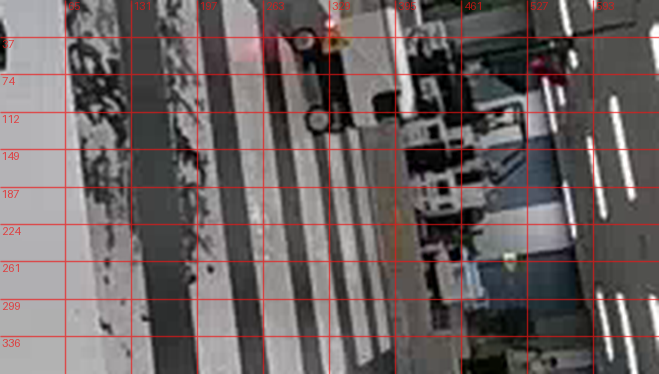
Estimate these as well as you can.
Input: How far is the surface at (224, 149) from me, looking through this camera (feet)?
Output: 10.1
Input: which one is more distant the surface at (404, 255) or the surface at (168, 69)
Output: surface at (404, 255)
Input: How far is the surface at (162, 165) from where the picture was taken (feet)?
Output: 8.0
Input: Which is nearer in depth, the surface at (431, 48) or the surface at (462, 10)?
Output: surface at (431, 48)
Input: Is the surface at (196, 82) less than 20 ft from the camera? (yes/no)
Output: yes
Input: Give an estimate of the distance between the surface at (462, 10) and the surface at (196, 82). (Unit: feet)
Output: 44.5
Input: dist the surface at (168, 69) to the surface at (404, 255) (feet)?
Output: 17.0
